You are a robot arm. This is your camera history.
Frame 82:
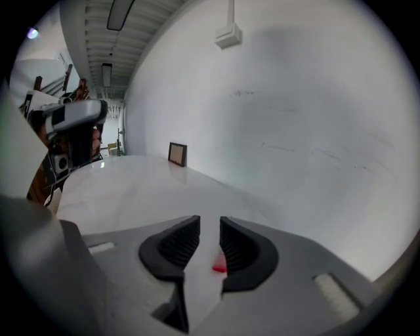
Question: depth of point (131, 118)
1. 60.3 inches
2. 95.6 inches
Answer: 1

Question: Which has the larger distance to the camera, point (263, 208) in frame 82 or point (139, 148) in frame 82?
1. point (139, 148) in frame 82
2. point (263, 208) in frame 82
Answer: 1

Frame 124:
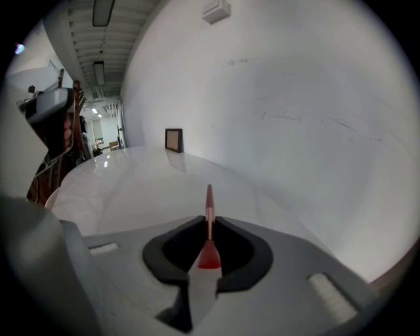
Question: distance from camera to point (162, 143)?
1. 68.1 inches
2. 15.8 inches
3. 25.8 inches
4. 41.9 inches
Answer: 3

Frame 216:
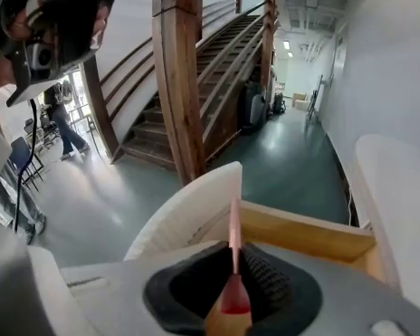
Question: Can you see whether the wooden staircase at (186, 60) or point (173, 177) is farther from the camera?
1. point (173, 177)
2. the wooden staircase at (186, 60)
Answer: 1

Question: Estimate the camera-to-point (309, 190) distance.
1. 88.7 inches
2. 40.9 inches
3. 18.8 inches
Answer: 2

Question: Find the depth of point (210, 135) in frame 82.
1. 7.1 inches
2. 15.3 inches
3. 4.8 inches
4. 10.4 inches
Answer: 2

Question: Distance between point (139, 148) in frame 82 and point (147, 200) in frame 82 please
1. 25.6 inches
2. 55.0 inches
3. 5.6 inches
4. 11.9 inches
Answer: 2

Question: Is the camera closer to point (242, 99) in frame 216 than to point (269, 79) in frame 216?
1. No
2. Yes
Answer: 2

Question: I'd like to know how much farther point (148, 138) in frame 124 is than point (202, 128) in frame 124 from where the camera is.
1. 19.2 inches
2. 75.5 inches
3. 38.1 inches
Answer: 1

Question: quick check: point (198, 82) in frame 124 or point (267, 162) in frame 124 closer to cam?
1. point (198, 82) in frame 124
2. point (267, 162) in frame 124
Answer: 2

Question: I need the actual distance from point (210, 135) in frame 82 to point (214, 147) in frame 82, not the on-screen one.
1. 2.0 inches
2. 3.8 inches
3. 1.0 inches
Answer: 1

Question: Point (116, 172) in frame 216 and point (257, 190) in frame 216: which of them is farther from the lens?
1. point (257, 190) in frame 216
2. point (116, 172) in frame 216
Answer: 2

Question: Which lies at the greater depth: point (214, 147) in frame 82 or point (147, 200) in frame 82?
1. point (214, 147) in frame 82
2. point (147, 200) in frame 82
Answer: 1

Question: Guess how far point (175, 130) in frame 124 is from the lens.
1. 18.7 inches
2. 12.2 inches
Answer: 1

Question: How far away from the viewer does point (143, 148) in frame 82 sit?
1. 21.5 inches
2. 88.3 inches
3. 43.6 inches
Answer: 3

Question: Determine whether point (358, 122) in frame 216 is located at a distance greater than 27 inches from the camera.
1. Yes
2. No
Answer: 1

